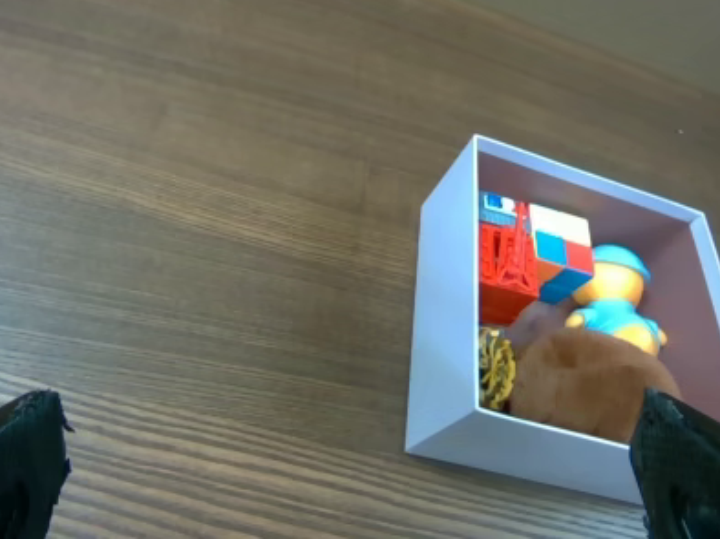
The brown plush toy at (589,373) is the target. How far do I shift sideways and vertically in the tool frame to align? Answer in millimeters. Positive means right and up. [+139, -166]
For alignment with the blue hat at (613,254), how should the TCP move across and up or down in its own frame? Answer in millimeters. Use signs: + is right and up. [+195, -152]
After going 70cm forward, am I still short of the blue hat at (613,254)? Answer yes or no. No.
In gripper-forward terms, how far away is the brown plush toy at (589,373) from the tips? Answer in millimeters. 200
